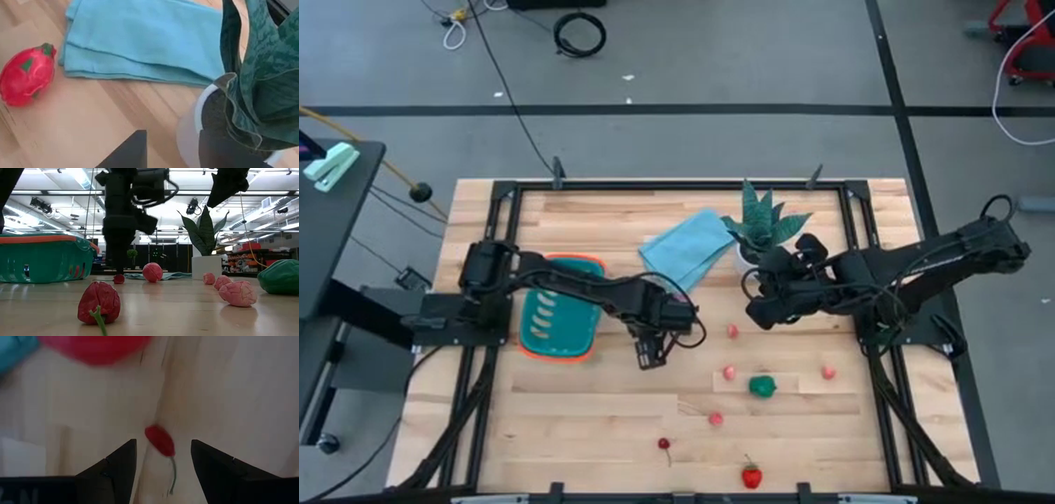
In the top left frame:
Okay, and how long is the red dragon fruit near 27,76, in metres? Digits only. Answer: 0.076
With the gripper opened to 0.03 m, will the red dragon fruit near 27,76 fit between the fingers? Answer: no
